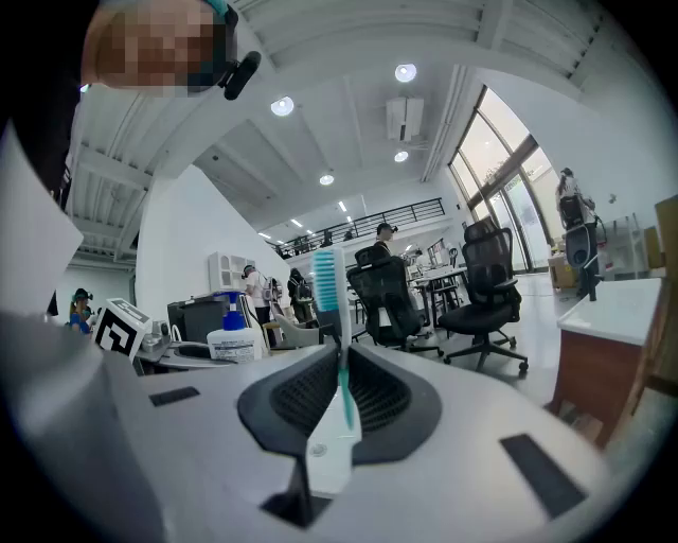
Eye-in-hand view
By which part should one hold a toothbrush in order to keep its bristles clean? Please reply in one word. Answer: Handle
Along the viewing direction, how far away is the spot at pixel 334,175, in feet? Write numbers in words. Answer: Twenty feet
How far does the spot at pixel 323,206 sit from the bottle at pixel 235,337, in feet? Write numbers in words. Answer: Twenty-three feet
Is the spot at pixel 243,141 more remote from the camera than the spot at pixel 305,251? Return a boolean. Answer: False
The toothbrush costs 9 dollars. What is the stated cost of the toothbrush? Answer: 9 dollars
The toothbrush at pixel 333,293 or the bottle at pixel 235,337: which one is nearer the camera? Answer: The toothbrush
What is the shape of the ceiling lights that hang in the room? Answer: The ceiling lights appear round.
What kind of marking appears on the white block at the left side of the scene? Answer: A black-and-white square marker pattern
